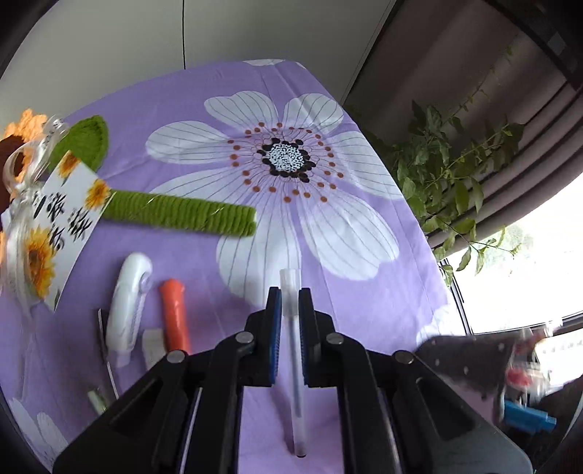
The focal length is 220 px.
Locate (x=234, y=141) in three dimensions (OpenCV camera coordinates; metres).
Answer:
(-0.053, -0.089, 0.188)

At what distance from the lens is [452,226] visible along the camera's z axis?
0.48 m

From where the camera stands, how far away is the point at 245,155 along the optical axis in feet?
0.61

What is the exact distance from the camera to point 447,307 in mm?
178

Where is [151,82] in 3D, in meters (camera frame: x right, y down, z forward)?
(-0.189, -0.208, 0.200)

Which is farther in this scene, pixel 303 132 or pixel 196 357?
pixel 303 132

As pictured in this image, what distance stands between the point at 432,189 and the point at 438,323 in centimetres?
36.2

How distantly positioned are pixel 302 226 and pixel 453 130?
0.46 metres

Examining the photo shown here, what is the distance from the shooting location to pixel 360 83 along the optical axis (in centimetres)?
62.9

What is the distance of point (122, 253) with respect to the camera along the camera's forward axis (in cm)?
13.3

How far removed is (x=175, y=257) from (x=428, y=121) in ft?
1.38

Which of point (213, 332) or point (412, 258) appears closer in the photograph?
point (213, 332)

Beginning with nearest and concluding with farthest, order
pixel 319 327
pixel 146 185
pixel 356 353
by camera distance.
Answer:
pixel 356 353 < pixel 319 327 < pixel 146 185

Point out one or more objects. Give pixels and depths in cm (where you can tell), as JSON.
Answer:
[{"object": "white correction tape", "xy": [127, 306], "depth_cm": 10.4}, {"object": "eraser", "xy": [152, 346], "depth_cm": 11.1}, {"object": "orange marker", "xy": [175, 314], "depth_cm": 12.2}, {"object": "sunflower card", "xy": [65, 226]}, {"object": "green knitted stem", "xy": [182, 213], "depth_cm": 13.5}, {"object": "purple flowered cloth", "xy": [364, 292], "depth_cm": 16.7}]

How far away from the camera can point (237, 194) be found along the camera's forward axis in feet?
0.56

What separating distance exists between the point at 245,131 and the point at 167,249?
13.2 cm

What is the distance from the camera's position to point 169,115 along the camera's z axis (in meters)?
0.19

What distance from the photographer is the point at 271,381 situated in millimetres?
68
